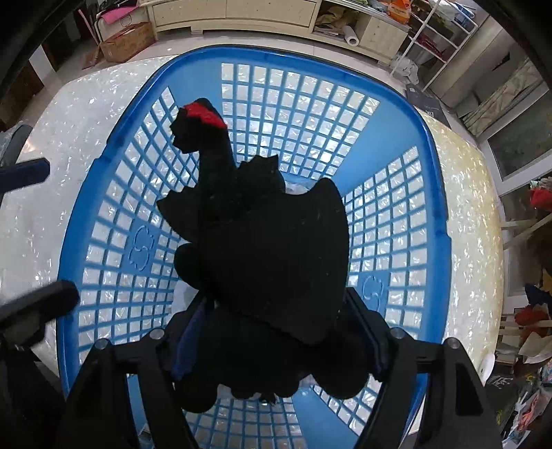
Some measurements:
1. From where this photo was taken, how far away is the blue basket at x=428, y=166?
about 98 millimeters
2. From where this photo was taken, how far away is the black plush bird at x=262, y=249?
about 75 millimeters
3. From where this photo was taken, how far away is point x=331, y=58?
about 932 millimeters
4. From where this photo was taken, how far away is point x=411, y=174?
about 116 millimeters
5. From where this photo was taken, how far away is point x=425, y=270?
about 93 millimeters
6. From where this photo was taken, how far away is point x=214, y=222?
about 79 millimeters
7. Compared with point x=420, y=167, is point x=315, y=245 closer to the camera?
yes
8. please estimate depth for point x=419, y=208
about 106 millimeters
